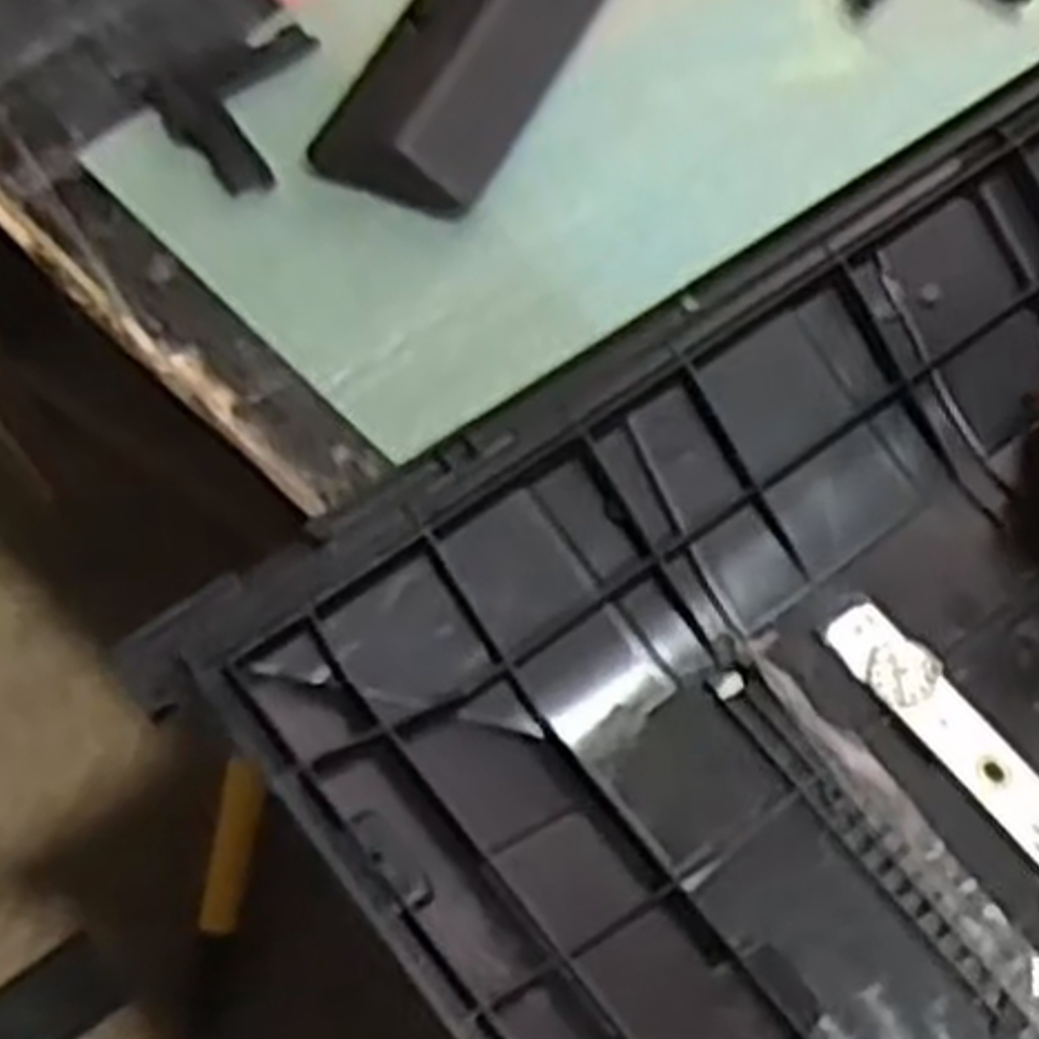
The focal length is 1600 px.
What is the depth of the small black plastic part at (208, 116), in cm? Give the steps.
Endpoints: (148, 105), (315, 38)
Real span: about 4.9 cm
Apparent span = sqrt((315 - 148)^2 + (105 - 38)^2) = 180 px
Distance = focal length * real span / apparent span = 1600 * 4.9 / 180 = 43.6 cm
